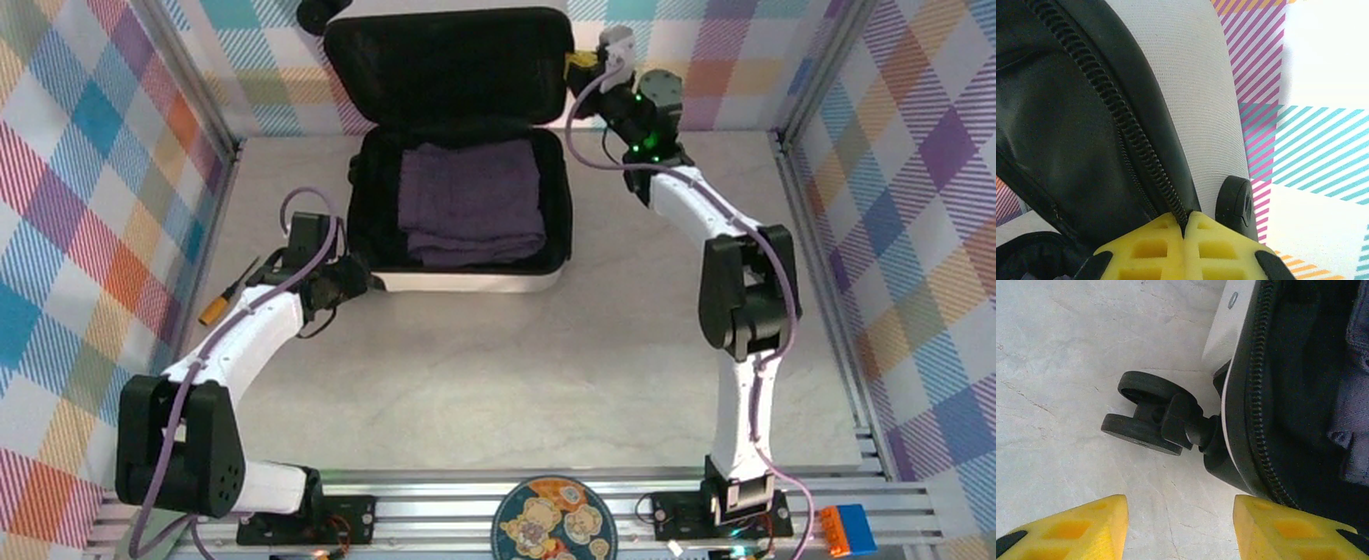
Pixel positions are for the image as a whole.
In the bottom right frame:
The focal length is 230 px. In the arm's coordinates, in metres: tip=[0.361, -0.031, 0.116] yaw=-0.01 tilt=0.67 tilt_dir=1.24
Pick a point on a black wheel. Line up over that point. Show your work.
Black wheel: at (1147, 411)
Spot straight below the gripper: (1151, 484)
Gap right in the image ≈ -0.010 m
Gap up in the image ≈ 0.047 m
Image right, in the arm's axes = (cos(yaw), sin(yaw)) = (cos(-0.01), sin(-0.01)) = (1.000, -0.010)
Image up, in the arm's axes = (-sin(yaw), cos(yaw)) = (0.010, 1.000)
Move = gap right · image right + gap up · image up = -0.010 · (1.000, -0.010) + 0.047 · (0.010, 1.000) = (-0.010, 0.047) m
Target = tip + move = (0.361, -0.031) + (-0.010, 0.047) = (0.351, 0.016) m
Distance to move = √((-0.010)² + 0.047²) = 0.048 m
Already lined up (within 0.02 m)? 0.048 ≥ 0.02, so no
